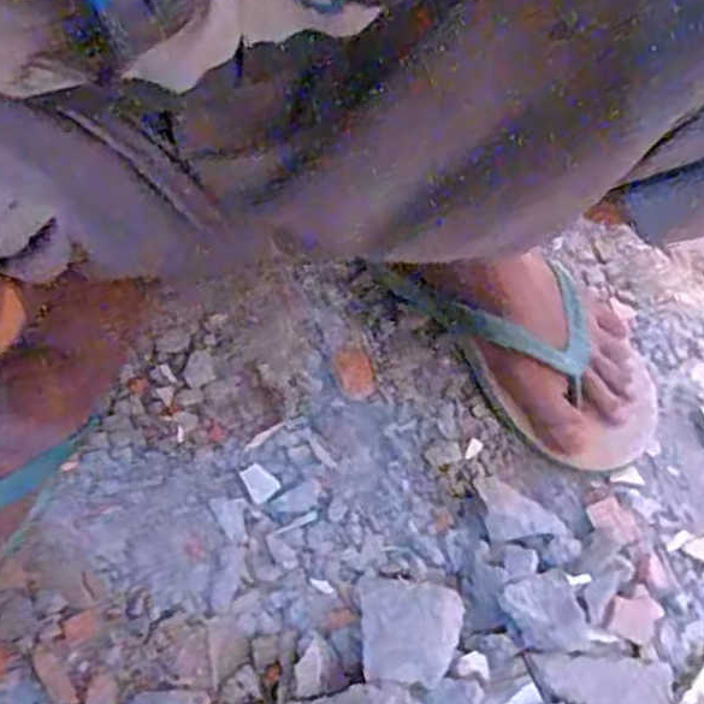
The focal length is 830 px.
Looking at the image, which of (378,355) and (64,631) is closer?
(64,631)

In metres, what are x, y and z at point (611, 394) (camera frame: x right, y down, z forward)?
(0.177, 0.029, 0.558)

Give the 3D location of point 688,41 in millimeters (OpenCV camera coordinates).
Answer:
(115, -106, 280)

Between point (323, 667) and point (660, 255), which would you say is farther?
point (660, 255)

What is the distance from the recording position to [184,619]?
0.504 m

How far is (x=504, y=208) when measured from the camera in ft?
1.229

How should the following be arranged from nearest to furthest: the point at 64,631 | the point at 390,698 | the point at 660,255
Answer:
the point at 390,698 → the point at 64,631 → the point at 660,255

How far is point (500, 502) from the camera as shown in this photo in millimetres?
521

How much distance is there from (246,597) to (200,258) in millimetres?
253

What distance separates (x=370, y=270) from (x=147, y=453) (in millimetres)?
207

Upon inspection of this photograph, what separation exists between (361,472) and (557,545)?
0.138 m

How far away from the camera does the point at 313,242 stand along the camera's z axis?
0.632 metres

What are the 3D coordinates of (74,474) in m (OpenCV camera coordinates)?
(-0.182, 0.081, 0.549)

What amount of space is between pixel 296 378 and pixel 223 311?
77mm

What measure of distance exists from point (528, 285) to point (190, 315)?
244mm

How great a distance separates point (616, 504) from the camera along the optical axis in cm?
54.0

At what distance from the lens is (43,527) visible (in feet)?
1.737

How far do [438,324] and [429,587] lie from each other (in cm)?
19.6

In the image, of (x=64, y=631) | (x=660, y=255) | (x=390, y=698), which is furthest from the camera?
(x=660, y=255)

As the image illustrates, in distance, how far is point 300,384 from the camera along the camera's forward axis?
59.0 cm

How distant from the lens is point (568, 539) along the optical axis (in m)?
0.518

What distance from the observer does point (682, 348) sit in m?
0.610

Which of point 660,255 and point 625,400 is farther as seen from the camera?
point 660,255
